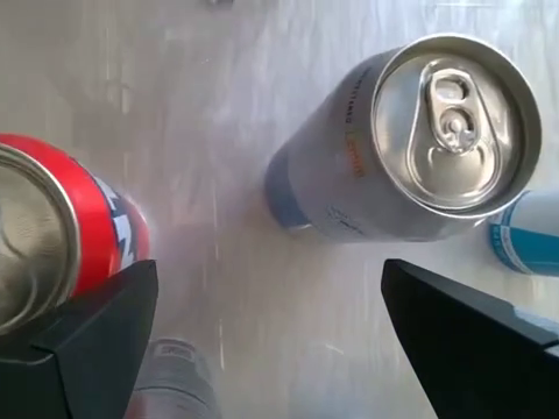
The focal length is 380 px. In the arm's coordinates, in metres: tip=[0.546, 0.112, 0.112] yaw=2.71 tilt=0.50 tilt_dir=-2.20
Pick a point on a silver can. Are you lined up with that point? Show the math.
Silver can: pixel (407, 162)
Spot straight below the gripper: (236, 267)
Gap right in the picture ~ 0.035 m
Gap up in the picture ~ 0.032 m
Picture right, in the arm's axes = (cos(yaw), sin(yaw)) = (cos(2.71), sin(2.71)) = (-0.908, 0.418)
Picture up, in the arm's axes = (-sin(yaw), cos(yaw)) = (-0.418, -0.908)
Move = gap right * picture right + gap up * picture up = 0.035 * (-0.908, 0.418) + 0.032 * (-0.418, -0.908) = (-0.045, -0.014) m
Goal = tip + move = (0.546, 0.112) + (-0.045, -0.014) = (0.501, 0.098) m
Length of the move = sqrt((-0.045)**2 + (-0.014)**2) = 0.047 m
Lined up (within 0.02 m)? 0.047 >= 0.02, so no
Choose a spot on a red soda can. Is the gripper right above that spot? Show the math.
Red soda can: pixel (0, 231)
Spot straight below the gripper: (236, 267)
Gap right in the picture ~ -0.068 m
Gap up in the picture ~ 0.011 m
Picture right, in the arm's axes = (cos(yaw), sin(yaw)) = (cos(2.71), sin(2.71)) = (-0.908, 0.418)
Picture up, in the arm's axes = (-sin(yaw), cos(yaw)) = (-0.418, -0.908)
Move = gap right * picture right + gap up * picture up = -0.068 * (-0.908, 0.418) + 0.011 * (-0.418, -0.908) = (0.057, -0.038) m
Goal = tip + move = (0.546, 0.112) + (0.057, -0.038) = (0.603, 0.074) m
Length of the move = sqrt(0.057**2 + (-0.038)**2) = 0.069 m
Lined up (within 0.02 m)? 0.069 >= 0.02, so no
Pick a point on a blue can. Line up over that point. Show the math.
Blue can: pixel (546, 232)
Spot straight below the gripper: (236, 267)
Gap right in the picture ~ 0.160 m
Gap up in the picture ~ 0.019 m
Picture right, in the arm's axes = (cos(yaw), sin(yaw)) = (cos(2.71), sin(2.71)) = (-0.908, 0.418)
Picture up, in the arm's axes = (-sin(yaw), cos(yaw)) = (-0.418, -0.908)
Move = gap right * picture right + gap up * picture up = 0.160 * (-0.908, 0.418) + 0.019 * (-0.418, -0.908) = (-0.153, 0.050) m
Goal = tip + move = (0.546, 0.112) + (-0.153, 0.050) = (0.393, 0.162) m
Length of the move = sqrt((-0.153)**2 + 0.050**2) = 0.161 m
Lined up already (within 0.02 m)? 0.161 >= 0.02, so no
